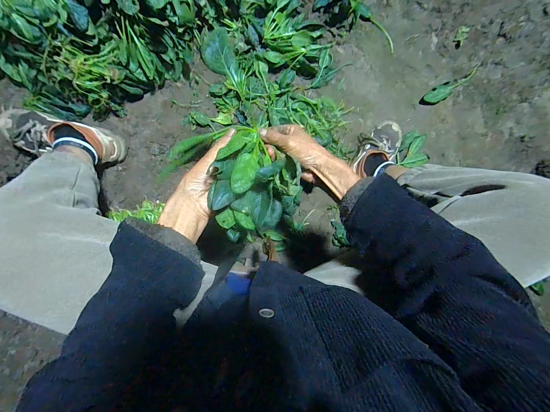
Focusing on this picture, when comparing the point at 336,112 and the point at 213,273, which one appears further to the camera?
the point at 336,112

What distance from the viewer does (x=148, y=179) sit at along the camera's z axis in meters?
0.675

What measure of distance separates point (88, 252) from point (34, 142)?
1.538 feet

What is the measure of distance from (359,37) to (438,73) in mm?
266

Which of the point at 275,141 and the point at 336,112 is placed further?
the point at 336,112

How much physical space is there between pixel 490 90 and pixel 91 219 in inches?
42.48

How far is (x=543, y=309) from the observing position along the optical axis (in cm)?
85.3

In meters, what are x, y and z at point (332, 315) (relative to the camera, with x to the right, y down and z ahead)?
(0.057, 0.108, 0.246)

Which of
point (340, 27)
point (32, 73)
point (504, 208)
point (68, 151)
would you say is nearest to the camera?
point (504, 208)

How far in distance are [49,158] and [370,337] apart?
56.5 cm

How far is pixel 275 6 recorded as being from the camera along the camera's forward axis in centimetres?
65.5

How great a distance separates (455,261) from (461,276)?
0.017m

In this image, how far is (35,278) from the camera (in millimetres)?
286

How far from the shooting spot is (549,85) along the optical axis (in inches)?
31.43

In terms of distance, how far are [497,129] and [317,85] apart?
23.07 inches

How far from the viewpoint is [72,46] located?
1.857 ft

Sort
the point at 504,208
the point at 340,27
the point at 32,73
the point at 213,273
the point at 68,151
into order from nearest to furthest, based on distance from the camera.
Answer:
the point at 504,208 → the point at 213,273 → the point at 68,151 → the point at 32,73 → the point at 340,27

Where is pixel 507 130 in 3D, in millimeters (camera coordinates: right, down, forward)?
(727, -236, 776)

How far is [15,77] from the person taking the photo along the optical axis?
61.4cm

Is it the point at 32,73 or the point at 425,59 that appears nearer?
the point at 32,73

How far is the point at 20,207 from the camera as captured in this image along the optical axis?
0.291m

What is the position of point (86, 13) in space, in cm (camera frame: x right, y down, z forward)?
(-40.9, -41.8, 53.8)

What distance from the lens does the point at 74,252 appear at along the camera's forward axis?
30.5cm
